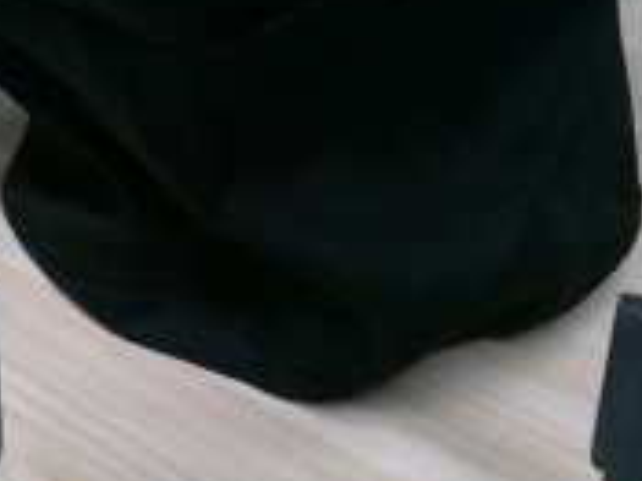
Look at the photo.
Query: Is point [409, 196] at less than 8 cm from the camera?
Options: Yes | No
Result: No
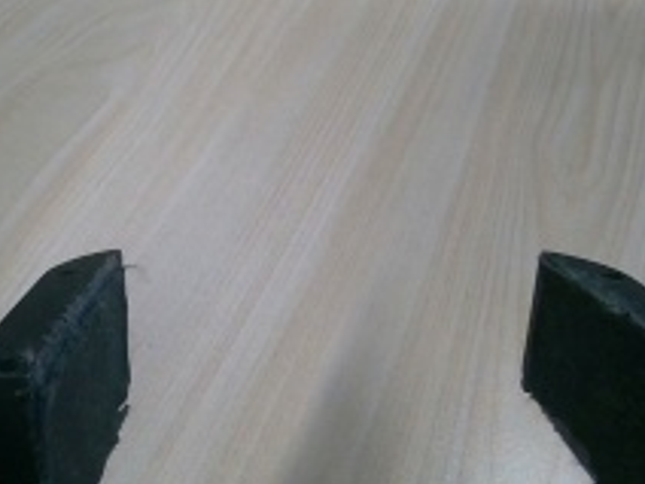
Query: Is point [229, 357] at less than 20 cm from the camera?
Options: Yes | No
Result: Yes
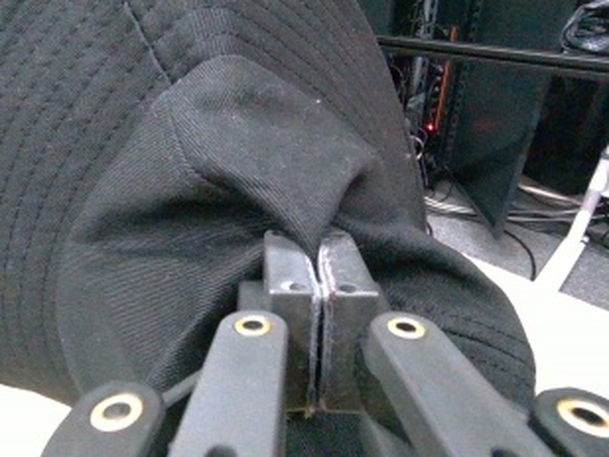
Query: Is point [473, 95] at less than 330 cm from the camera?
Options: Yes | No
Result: Yes
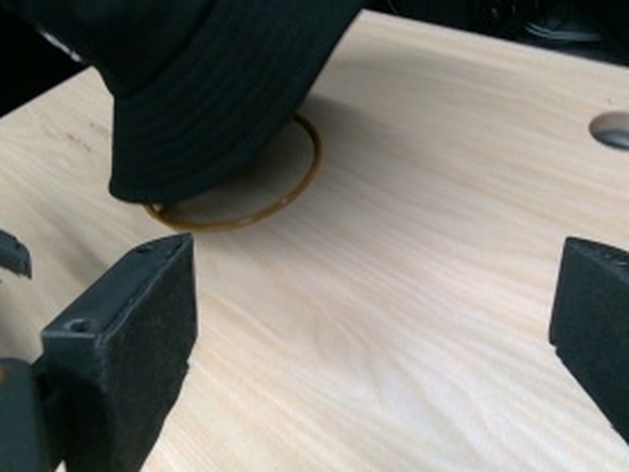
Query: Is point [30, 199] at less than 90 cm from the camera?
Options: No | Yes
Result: Yes
